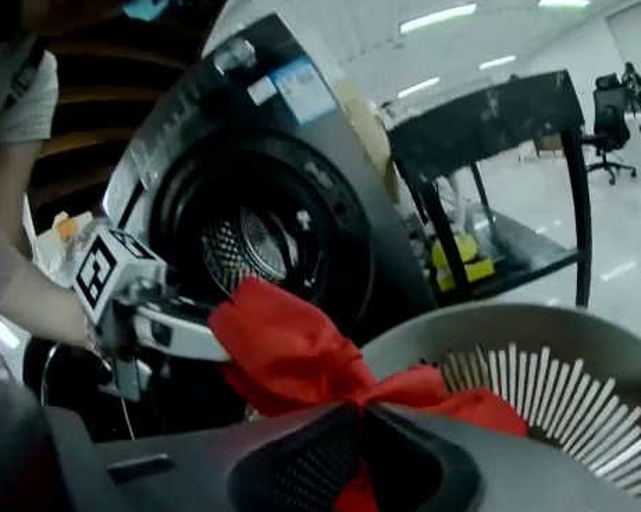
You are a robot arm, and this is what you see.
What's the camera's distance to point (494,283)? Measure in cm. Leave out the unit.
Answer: 50.0
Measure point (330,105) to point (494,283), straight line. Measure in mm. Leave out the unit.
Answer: 630
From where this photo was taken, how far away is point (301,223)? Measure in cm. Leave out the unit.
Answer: 86.5
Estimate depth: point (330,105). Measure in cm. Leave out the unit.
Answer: 31.1
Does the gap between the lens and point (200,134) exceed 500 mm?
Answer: no
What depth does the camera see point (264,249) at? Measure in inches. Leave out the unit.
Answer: 34.8
